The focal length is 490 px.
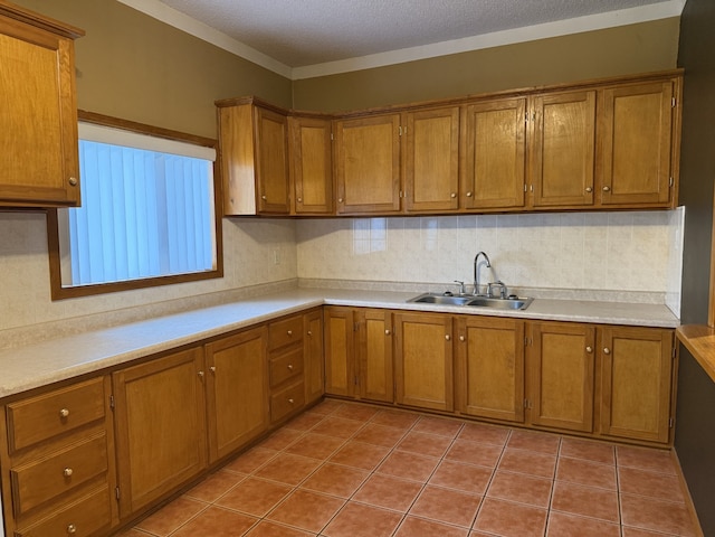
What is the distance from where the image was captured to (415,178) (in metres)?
3.63

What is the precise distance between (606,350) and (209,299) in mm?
2590

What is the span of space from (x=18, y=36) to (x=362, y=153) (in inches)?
90.3

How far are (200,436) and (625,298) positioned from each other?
113 inches

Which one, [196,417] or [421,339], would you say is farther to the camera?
[421,339]

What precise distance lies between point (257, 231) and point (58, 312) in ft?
5.51

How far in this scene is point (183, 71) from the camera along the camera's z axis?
3.22 m

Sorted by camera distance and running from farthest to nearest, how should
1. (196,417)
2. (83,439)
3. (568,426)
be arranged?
(568,426) → (196,417) → (83,439)

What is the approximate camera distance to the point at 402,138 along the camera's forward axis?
364cm

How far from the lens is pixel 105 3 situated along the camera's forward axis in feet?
8.89

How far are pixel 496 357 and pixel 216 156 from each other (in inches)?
93.3

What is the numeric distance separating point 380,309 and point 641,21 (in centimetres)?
258

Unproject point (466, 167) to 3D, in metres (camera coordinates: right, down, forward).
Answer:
(0.76, -0.71, 3.45)

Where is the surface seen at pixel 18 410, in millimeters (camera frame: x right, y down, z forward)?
(-1224, 510, 1780)

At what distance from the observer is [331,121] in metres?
3.87

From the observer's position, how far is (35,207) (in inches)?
82.8

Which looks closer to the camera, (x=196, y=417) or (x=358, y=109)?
(x=196, y=417)

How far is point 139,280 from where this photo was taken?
9.64 feet

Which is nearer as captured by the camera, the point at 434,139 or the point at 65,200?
the point at 65,200

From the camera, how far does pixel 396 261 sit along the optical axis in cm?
413

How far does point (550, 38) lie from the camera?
11.4ft

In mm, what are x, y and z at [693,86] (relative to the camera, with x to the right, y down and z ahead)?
(1774, -959, 2605)

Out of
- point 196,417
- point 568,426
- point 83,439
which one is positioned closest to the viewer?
point 83,439
